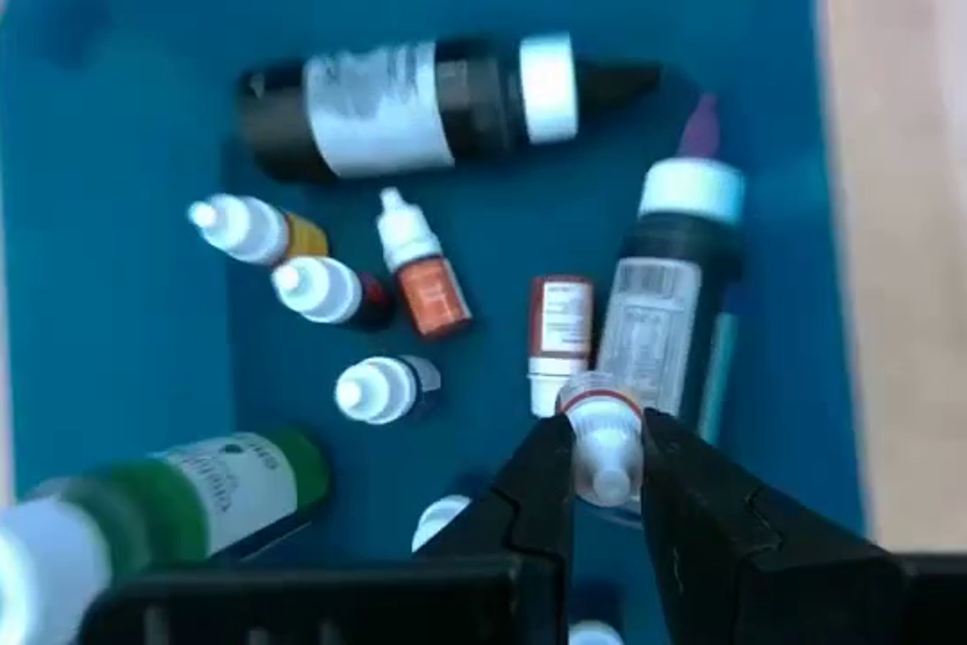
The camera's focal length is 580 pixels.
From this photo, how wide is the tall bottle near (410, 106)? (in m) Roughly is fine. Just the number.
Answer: 0.03
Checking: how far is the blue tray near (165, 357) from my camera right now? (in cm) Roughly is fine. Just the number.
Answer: 19
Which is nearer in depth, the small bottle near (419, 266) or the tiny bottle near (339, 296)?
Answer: tiny bottle
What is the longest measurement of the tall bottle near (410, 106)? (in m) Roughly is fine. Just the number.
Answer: 0.12
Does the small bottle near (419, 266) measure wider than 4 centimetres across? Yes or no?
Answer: no
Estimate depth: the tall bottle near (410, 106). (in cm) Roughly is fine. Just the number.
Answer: 16
